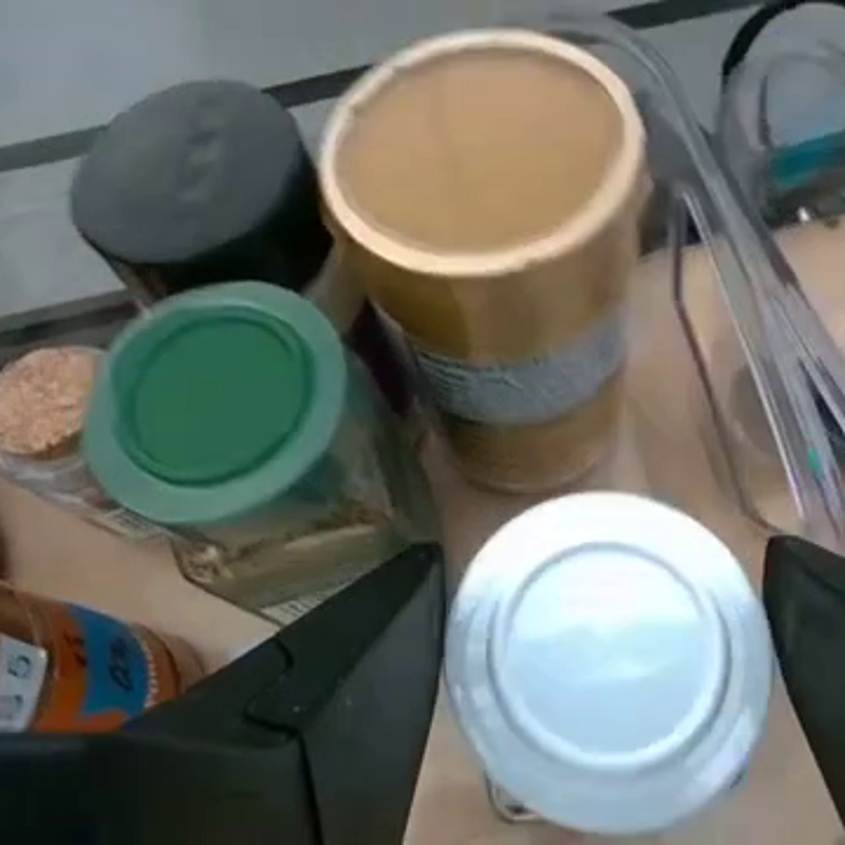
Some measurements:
Along the approach direction, how far must the gripper still advance to reach the tall tan-topped canister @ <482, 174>? Roughly is fine.
About 4 centimeters.
Estimate how much forward motion is left before the fingertips draw even with the dark-lidded jar @ <198, 165>. Roughly is fine.
About 5 centimeters.
Let me know the depth of the white-lidded jar @ <606, 639>. Roughly is fine.
About 10 centimeters.
How far across, left or right, is the dark-lidded jar @ <198, 165> from the jaws? Roughly is fine.
Left: 7 centimeters.
What direction, left or right, puts the gripper in line with the tall tan-topped canister?
Left.
